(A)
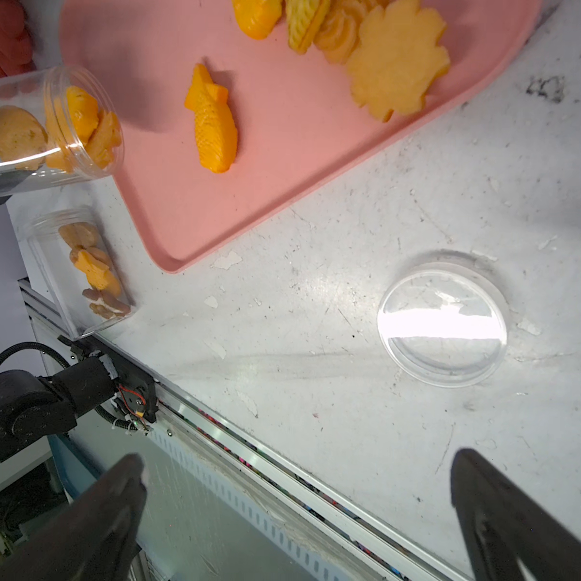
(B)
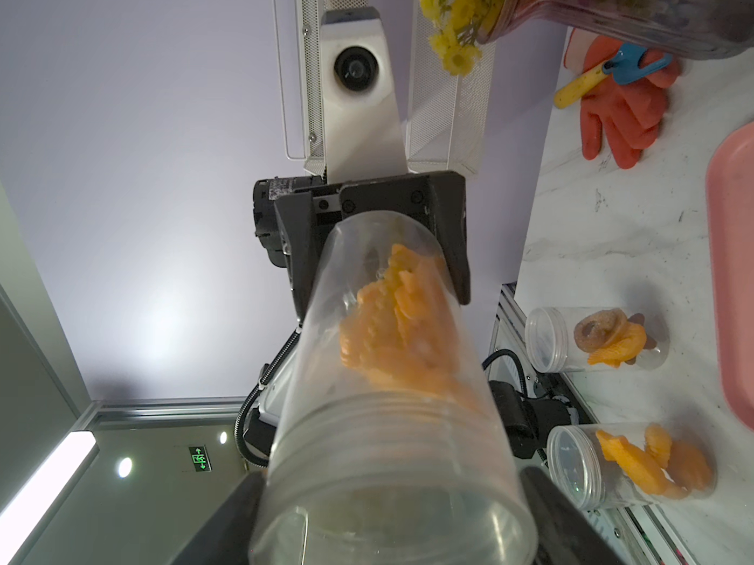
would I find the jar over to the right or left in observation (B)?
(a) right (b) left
(a) right
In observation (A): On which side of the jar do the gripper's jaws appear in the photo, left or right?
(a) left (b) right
(b) right
